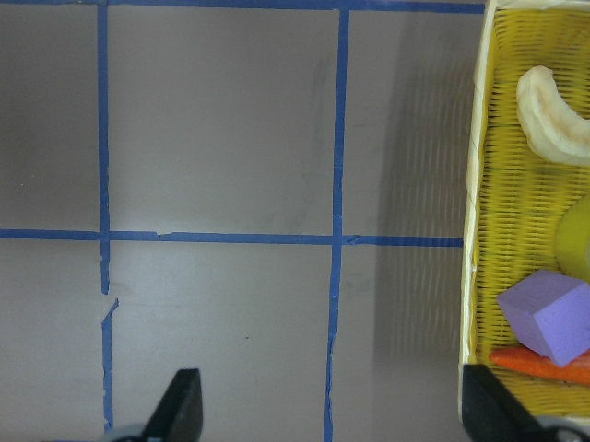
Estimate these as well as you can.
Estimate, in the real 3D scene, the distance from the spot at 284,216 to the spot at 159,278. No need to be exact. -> ~15 cm.
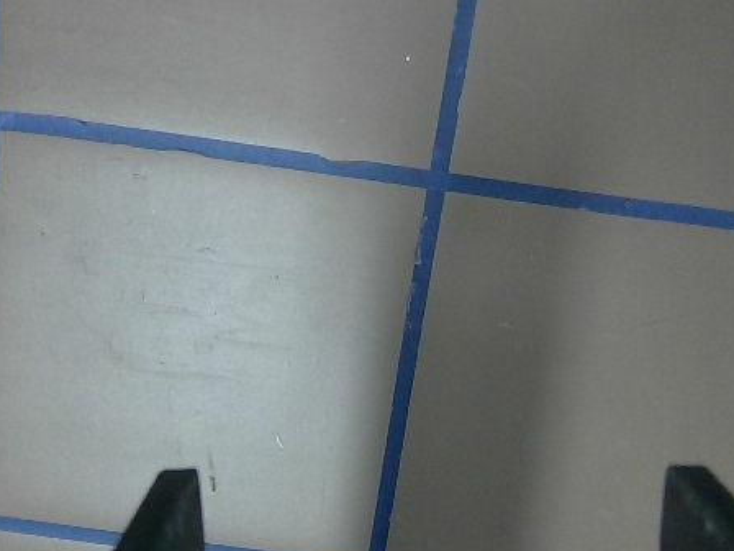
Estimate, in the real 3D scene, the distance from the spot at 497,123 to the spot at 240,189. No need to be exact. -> ~14 cm.
